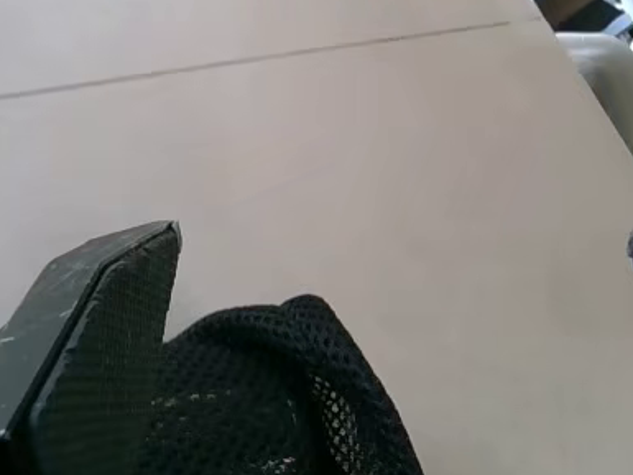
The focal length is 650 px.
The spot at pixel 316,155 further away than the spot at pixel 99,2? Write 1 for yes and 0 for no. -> 1
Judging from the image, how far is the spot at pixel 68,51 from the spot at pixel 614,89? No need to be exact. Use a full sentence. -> Measured in 3D, the distance from the spot at pixel 68,51 to the spot at pixel 614,89 is 27 inches.
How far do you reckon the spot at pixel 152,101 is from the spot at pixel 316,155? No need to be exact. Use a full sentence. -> The distance of the spot at pixel 152,101 from the spot at pixel 316,155 is about 3 inches.
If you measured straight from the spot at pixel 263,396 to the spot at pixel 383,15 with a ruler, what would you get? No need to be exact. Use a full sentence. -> Measured in 3D, the distance from the spot at pixel 263,396 to the spot at pixel 383,15 is 12 inches.
